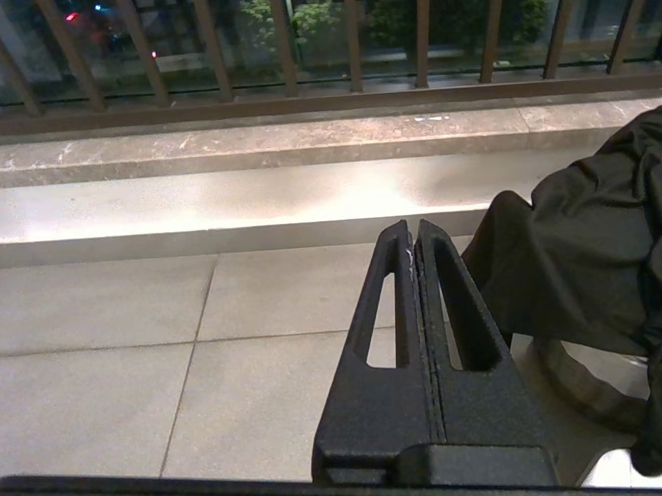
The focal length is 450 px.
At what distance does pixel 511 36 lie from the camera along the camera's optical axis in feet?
2.704

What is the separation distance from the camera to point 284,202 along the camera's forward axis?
962mm

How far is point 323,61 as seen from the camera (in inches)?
34.12

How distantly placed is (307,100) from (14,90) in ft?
1.760

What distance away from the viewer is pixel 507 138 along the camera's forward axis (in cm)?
82.1

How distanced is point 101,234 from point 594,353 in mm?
964

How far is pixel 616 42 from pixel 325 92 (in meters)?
0.553

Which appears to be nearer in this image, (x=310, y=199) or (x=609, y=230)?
(x=609, y=230)

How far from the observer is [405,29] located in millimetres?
814

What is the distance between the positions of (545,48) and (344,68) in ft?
1.273

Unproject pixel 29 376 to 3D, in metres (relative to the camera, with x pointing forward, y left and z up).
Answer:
(0.886, 0.553, -0.238)

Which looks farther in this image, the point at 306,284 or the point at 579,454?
the point at 306,284

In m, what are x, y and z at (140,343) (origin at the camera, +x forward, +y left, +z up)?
(0.902, 0.363, -0.183)

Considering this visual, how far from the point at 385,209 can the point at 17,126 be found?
2.412 feet

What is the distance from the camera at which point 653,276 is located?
463mm

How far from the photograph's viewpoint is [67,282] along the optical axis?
3.385ft

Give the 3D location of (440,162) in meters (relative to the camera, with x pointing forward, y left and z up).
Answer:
(0.878, -0.218, 0.170)

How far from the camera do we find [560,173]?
2.006 feet

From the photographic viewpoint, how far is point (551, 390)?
2.236ft

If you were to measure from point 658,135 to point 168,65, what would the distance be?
83.4 cm
